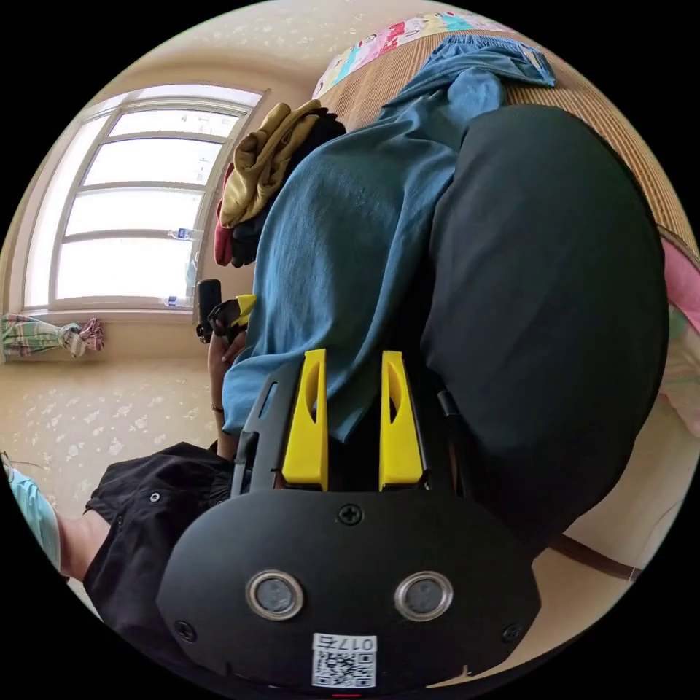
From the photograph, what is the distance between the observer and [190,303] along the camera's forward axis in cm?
117.6

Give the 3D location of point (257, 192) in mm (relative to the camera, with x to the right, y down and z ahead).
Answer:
(-188, -331, 310)

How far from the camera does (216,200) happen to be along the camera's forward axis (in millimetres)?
966

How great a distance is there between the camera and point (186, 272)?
1.124m

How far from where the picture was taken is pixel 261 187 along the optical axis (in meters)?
0.284

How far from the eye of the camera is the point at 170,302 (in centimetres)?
108.6

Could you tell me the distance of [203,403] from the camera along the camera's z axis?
0.890 m

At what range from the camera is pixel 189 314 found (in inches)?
45.45

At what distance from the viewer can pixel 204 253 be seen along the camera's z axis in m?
1.077

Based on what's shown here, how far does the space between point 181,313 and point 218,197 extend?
2.772ft

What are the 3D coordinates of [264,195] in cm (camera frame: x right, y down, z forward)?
(-16.6, -31.2, 30.3)

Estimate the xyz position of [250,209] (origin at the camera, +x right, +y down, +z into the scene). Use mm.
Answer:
(-226, -333, 362)

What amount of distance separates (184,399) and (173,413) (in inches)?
4.64

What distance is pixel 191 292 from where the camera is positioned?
1159 millimetres
